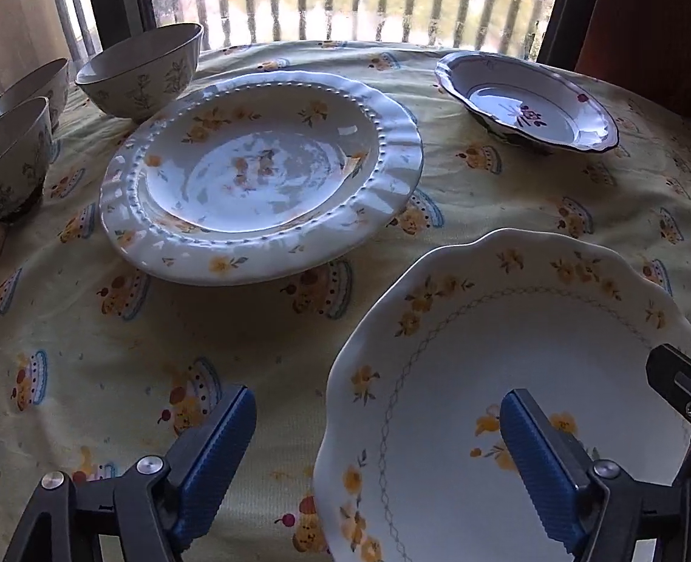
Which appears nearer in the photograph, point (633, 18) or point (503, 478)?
point (503, 478)

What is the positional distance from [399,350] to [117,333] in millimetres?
151

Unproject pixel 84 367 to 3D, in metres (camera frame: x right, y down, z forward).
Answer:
(-0.145, 0.046, 0.165)

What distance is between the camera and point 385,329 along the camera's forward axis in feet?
0.481

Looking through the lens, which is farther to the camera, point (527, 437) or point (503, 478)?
point (503, 478)

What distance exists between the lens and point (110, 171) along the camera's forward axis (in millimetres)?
203

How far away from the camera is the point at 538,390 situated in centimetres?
15.8

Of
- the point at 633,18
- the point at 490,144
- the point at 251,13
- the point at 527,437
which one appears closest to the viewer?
the point at 527,437

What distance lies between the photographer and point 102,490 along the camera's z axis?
0.064 metres

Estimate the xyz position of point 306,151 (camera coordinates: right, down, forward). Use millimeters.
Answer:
(-28, -89, 248)

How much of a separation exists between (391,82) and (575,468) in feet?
1.138

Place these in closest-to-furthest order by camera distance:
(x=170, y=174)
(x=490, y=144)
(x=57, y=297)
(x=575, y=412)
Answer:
(x=575, y=412) → (x=57, y=297) → (x=170, y=174) → (x=490, y=144)

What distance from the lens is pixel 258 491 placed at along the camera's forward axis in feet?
0.453

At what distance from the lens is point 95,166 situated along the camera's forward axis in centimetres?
26.1

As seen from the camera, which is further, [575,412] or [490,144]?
[490,144]

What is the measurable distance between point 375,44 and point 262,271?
1.193 ft

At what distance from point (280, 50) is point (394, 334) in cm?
37.3

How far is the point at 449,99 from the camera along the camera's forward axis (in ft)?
1.017

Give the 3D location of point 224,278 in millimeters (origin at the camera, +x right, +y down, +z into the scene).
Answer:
(-53, -1, 159)

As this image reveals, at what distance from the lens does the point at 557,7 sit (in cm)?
43.6

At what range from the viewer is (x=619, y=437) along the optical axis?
5.50 inches

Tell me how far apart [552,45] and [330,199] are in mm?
593

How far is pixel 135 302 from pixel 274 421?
0.107 m
